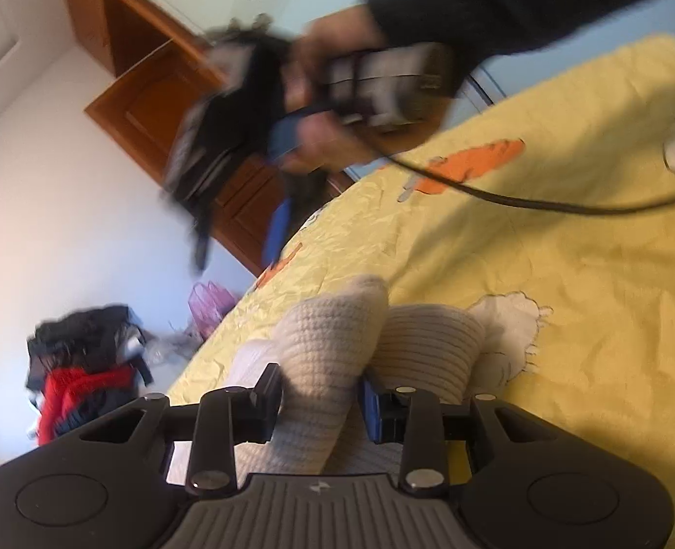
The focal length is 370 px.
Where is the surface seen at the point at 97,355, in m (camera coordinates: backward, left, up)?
(-1.549, 1.227, -0.412)

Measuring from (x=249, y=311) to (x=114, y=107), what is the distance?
7.744 ft

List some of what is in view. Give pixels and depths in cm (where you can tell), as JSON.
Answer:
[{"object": "black cable", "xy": [543, 203]}, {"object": "cream knitted garment", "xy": [338, 350], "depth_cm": 12.5}, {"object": "brown wooden door", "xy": [162, 100], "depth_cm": 217.0}]

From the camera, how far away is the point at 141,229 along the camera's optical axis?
211.7cm

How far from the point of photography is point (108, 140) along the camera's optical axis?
203.5 centimetres

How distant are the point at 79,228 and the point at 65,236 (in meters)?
0.114

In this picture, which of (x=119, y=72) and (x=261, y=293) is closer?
(x=261, y=293)

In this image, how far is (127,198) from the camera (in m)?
2.086

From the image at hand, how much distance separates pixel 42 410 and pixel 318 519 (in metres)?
1.955

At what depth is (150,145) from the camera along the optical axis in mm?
2124

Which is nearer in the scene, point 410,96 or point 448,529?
point 448,529

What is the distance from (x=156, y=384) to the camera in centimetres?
161.4

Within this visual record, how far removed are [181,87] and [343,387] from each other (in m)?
2.770

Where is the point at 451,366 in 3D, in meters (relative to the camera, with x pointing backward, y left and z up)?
(-0.136, -0.045, -0.036)

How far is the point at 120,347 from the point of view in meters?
1.654

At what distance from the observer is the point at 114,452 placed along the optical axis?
59 millimetres

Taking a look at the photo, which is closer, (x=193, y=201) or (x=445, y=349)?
(x=445, y=349)

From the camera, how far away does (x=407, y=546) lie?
43 mm
